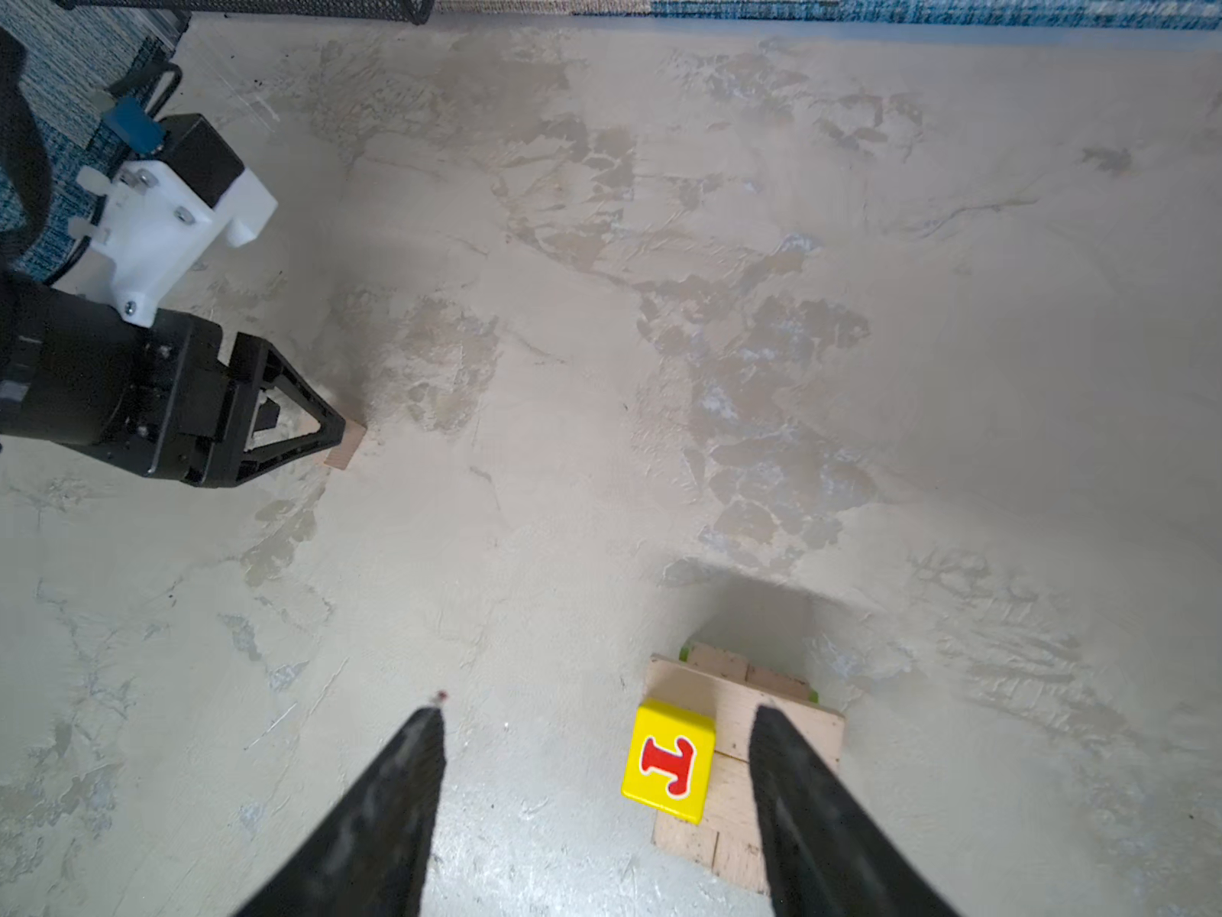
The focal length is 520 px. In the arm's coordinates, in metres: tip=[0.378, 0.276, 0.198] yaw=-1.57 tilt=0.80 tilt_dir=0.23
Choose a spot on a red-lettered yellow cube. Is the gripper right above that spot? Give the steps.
Red-lettered yellow cube: at (669, 769)
Where the gripper would land: (661, 681)
Error right in the image ~ 0.003 m
Error up in the image ~ -0.026 m
Image right, in the arm's axes = (cos(yaw), sin(yaw)) = (cos(-1.57), sin(-1.57)) = (0.001, -1.000)
Image up, in the arm's axes = (-sin(yaw), cos(yaw)) = (1.000, 0.001)
Move = error right * image right + error up * image up = 0.003 * (0.001, -1.000) + (-0.026) * (1.000, 0.001) = (-0.026, -0.003) m
Target = tip + move = (0.378, 0.276) + (-0.026, -0.003) = (0.352, 0.273) m
Distance to move = sqrt((-0.026)**2 + (-0.003)**2) = 0.026 m
Lined up (within 0.02 m)? 0.026 >= 0.02, so no
